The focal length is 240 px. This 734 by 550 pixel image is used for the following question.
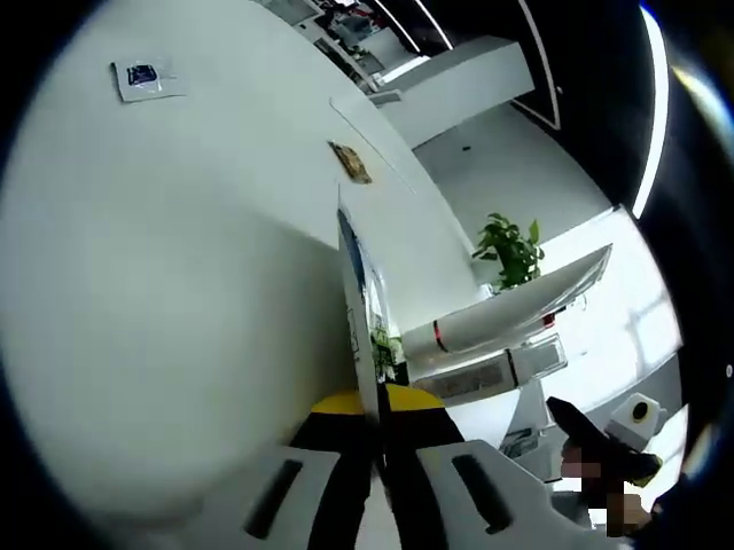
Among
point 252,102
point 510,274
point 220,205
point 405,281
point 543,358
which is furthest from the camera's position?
point 510,274

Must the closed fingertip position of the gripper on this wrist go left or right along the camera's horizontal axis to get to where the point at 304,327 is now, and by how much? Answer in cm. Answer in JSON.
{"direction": "left", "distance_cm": 3.3}

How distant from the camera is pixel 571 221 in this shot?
1953 millimetres

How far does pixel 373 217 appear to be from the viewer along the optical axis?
0.868 ft

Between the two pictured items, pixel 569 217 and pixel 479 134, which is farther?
pixel 479 134

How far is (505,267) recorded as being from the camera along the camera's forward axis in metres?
0.87

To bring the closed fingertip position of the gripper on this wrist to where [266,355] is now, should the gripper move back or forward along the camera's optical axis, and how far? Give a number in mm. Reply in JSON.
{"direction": "back", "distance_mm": 28}

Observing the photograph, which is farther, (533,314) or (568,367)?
(568,367)

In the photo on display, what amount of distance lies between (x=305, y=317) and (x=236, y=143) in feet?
0.41

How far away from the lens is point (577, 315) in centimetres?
170.2

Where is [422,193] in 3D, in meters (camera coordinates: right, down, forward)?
(0.146, -0.236, 0.659)

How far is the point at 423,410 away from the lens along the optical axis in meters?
0.08

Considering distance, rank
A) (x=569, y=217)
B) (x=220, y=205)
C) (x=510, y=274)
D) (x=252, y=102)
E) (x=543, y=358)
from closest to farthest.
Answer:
(x=220, y=205) → (x=543, y=358) → (x=252, y=102) → (x=510, y=274) → (x=569, y=217)

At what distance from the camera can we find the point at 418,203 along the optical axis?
517 millimetres

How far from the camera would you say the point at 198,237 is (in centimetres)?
8.8

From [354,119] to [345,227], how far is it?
420 mm

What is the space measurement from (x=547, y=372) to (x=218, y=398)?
0.638 ft

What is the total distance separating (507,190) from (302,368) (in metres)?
3.12

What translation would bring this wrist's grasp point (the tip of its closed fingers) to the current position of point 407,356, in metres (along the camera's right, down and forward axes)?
(0.032, 0.017, 0.068)

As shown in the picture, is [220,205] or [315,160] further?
[315,160]

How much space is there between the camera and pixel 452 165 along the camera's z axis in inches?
120.13

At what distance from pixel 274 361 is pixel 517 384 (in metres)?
0.15

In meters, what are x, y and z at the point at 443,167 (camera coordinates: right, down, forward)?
(1.022, -1.535, 3.126)

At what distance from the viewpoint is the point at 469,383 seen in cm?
15.5

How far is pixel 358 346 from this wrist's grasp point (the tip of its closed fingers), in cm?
4.4

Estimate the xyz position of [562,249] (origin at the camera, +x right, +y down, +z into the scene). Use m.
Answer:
(2.024, -0.277, 1.982)

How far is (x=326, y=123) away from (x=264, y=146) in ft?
0.55
